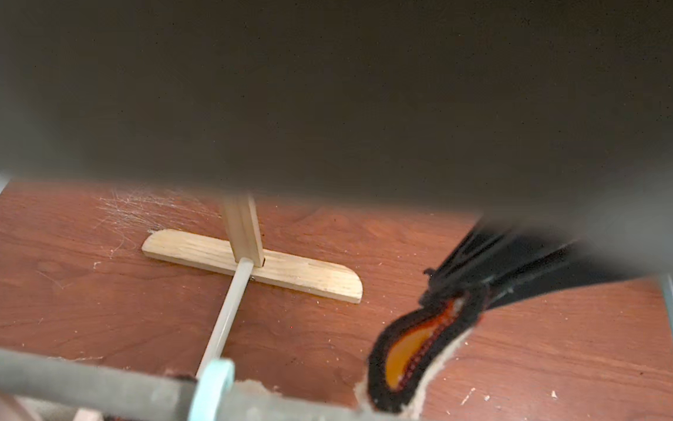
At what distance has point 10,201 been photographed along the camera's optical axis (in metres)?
0.413

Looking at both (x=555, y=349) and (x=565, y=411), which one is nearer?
(x=565, y=411)

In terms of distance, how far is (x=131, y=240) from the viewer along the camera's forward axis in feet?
1.298

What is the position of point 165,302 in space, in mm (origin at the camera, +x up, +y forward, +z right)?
(-84, 358, -168)

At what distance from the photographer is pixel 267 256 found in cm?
38.8

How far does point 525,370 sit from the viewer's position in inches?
13.99

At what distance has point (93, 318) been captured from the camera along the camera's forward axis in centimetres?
34.1

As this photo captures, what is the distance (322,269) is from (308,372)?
9.5 centimetres

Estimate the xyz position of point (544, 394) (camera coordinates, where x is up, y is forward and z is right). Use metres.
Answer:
(-0.147, 0.344, 0.172)

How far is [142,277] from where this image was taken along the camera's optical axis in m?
0.371

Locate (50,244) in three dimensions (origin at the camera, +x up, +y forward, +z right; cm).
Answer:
(-3.3, 38.5, -30.8)

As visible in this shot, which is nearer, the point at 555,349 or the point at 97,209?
the point at 555,349

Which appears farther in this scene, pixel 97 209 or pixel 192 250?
pixel 97 209

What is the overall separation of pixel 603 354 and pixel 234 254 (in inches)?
13.35

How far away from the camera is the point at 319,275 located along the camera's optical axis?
380 mm

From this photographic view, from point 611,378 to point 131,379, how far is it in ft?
1.351

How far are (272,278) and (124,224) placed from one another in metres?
0.180

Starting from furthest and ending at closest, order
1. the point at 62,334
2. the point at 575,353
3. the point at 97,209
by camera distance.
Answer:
the point at 97,209
the point at 575,353
the point at 62,334

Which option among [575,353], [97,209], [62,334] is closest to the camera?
[62,334]

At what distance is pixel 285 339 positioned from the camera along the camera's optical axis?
0.347 m

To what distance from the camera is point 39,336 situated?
1.067ft

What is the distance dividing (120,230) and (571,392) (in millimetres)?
453

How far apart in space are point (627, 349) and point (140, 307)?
17.52 inches
